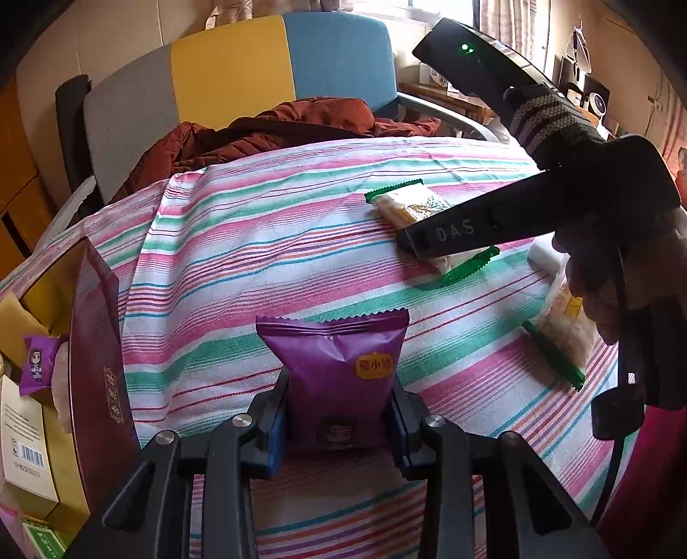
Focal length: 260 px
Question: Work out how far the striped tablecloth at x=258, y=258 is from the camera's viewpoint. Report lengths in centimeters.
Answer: 18.0 cm

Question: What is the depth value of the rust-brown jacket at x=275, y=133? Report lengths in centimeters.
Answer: 39.2 cm

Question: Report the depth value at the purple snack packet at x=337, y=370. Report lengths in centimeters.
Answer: 8.6 cm

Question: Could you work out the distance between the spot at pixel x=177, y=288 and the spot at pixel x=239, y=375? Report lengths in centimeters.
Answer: 9.5 cm

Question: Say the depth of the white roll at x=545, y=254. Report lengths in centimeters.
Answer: 16.9 cm

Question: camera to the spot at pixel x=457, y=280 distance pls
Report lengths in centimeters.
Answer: 16.6 cm

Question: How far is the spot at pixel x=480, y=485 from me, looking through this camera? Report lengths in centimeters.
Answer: 8.8 cm

